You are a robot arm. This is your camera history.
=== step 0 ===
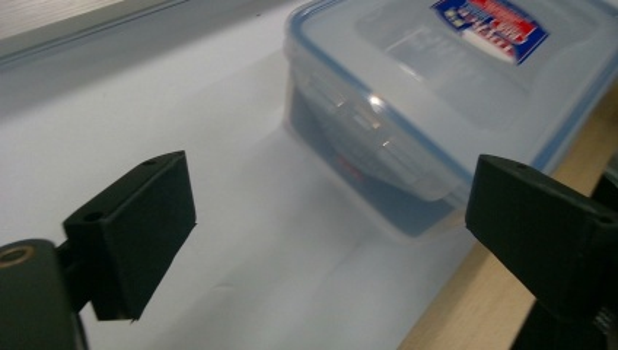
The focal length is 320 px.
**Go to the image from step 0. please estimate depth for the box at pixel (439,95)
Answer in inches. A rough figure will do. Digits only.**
5

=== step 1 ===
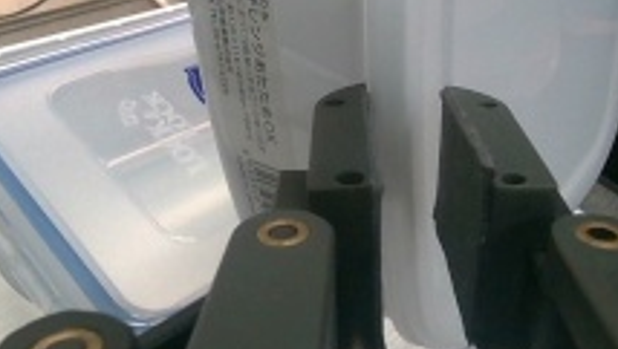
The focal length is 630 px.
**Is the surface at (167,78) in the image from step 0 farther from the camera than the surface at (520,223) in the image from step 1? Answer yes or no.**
Yes

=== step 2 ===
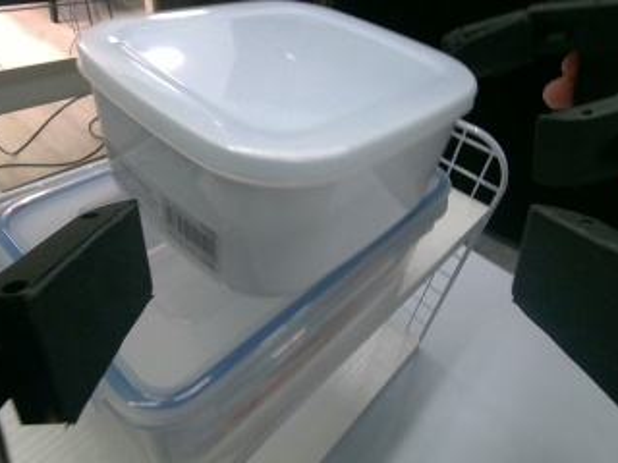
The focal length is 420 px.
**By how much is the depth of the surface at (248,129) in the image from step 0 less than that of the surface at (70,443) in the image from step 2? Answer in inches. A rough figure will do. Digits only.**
6

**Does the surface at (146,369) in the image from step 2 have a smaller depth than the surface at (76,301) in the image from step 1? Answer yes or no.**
Yes

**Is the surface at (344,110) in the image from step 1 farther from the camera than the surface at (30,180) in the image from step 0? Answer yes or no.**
No

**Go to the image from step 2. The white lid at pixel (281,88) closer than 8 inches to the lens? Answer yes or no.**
Yes

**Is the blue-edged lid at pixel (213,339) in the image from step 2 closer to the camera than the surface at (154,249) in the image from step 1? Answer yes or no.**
Yes

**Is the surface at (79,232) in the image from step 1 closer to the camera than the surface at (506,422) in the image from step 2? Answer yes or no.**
Yes

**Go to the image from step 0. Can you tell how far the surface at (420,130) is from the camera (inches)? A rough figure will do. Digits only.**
5

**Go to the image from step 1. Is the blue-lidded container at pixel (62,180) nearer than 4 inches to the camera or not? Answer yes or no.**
No

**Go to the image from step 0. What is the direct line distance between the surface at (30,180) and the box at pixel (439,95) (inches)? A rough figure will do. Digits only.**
8

